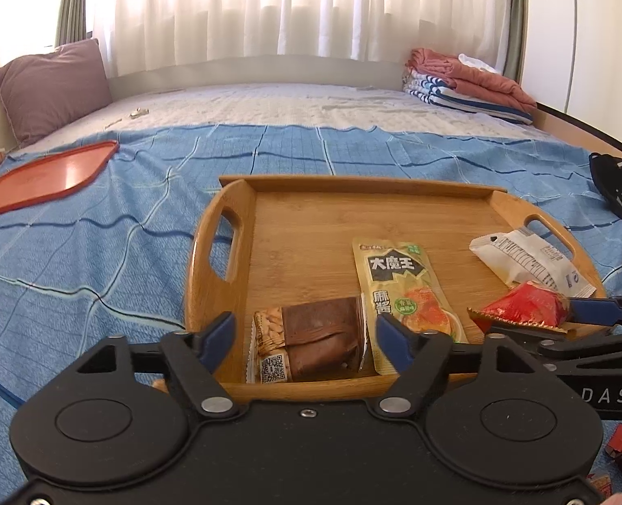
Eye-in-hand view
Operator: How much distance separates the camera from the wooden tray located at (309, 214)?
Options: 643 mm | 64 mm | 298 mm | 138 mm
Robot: 298 mm
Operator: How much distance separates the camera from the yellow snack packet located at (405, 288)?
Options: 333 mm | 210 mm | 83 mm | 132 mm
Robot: 210 mm
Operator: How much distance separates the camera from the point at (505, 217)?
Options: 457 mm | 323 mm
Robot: 323 mm
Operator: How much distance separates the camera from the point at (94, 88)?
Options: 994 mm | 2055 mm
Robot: 994 mm
